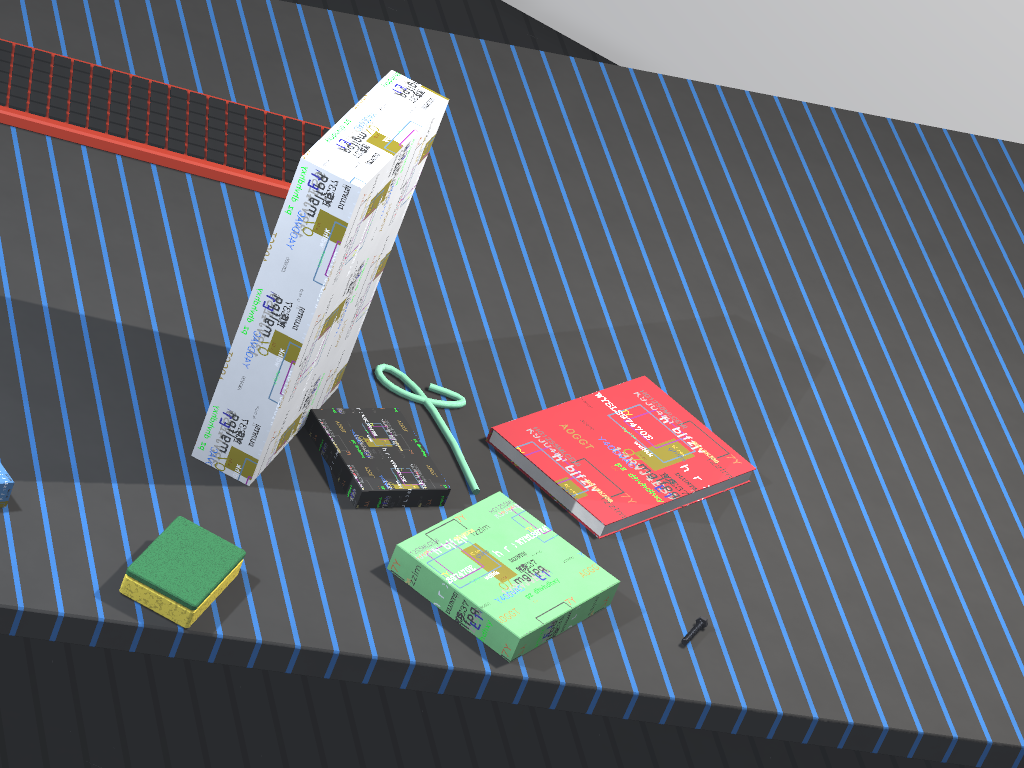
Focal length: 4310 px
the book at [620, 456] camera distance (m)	3.83
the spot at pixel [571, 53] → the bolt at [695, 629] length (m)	2.45
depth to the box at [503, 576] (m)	3.60
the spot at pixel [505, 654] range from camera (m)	3.56
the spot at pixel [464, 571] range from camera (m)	3.59
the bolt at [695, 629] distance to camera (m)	3.67
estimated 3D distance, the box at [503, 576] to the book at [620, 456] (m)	0.27
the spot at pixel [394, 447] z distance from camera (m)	3.72
